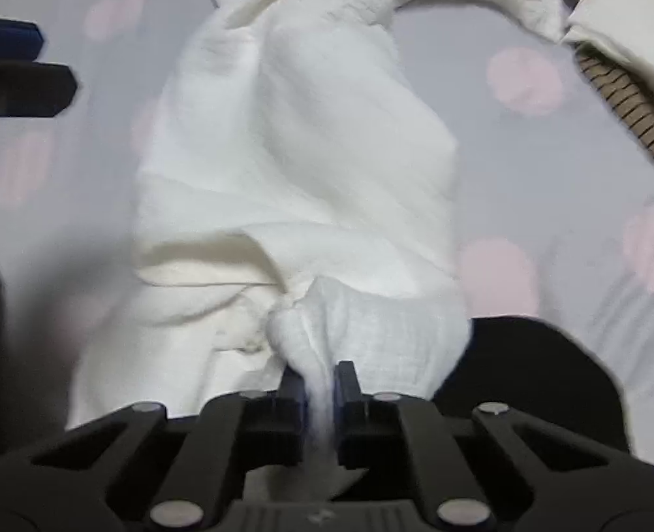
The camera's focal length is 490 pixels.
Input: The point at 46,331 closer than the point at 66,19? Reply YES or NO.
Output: YES
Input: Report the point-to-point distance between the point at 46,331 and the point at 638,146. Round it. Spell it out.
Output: forty-nine centimetres
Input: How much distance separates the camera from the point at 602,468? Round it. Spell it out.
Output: six centimetres
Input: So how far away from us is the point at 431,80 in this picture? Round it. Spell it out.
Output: thirty-six centimetres
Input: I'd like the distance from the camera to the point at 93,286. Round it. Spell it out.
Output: thirty-two centimetres
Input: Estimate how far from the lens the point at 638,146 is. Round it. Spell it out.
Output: thirty-four centimetres
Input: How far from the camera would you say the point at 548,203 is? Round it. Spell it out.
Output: thirty-three centimetres
